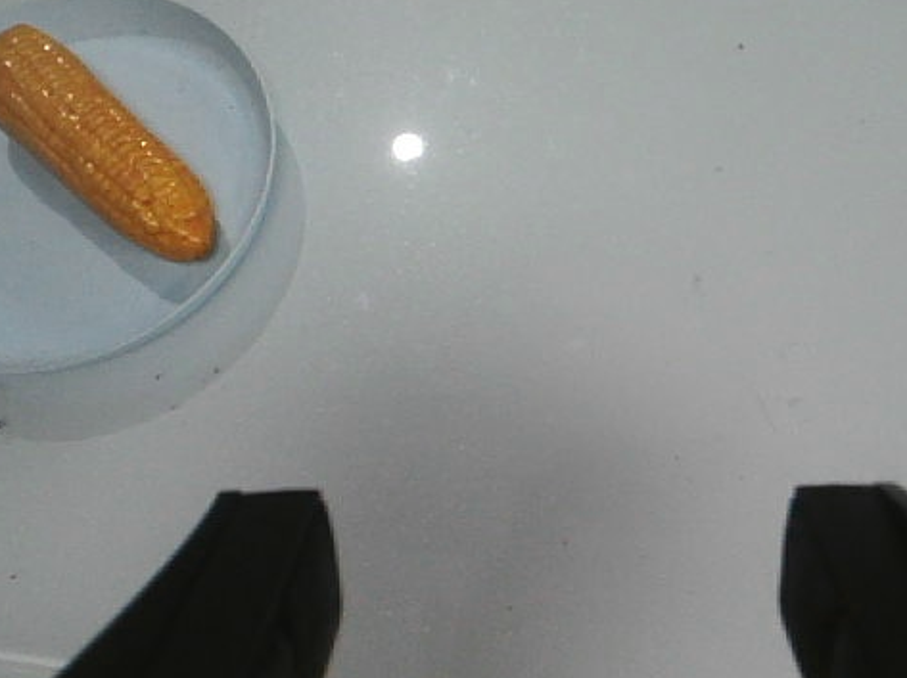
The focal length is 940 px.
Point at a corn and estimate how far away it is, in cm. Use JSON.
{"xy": [33, 87], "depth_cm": 38.7}
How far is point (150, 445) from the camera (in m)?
0.38
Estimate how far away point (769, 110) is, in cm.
41.7
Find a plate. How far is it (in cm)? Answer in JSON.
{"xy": [37, 290], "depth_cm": 40.2}
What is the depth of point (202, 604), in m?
0.09
